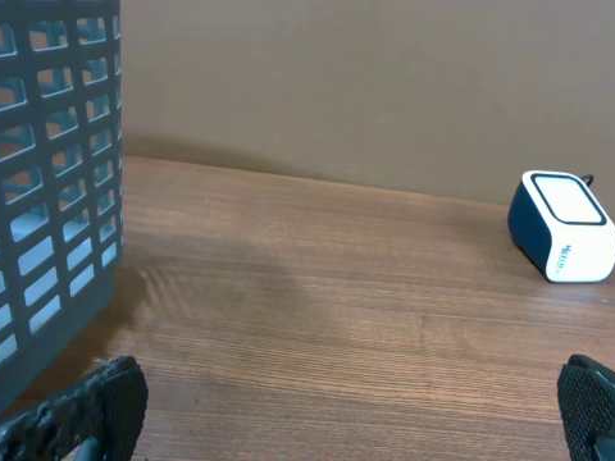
- the basket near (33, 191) separation from fingertips (cm): 22.0
